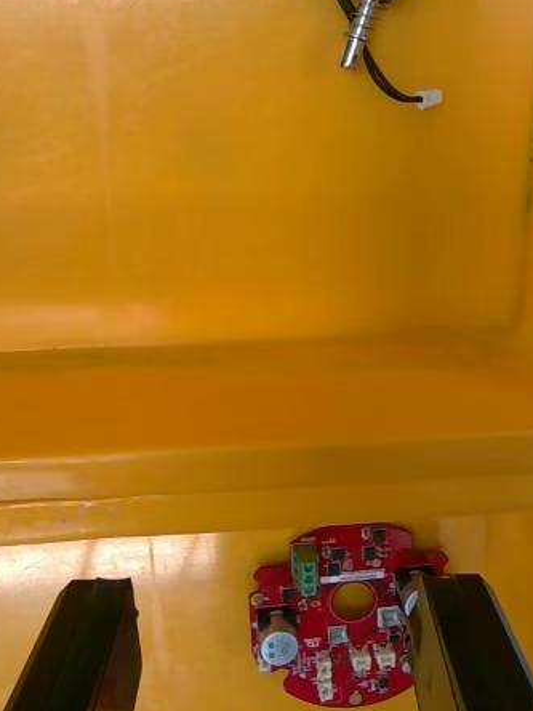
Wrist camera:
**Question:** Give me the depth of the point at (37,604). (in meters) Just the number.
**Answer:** 0.289

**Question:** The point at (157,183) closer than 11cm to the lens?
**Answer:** No.

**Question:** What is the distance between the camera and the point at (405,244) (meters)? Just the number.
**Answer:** 0.230

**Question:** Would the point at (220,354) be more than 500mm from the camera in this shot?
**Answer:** No.

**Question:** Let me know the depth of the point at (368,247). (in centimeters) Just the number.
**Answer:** 23.0

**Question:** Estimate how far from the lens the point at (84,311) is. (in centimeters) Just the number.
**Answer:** 23.4

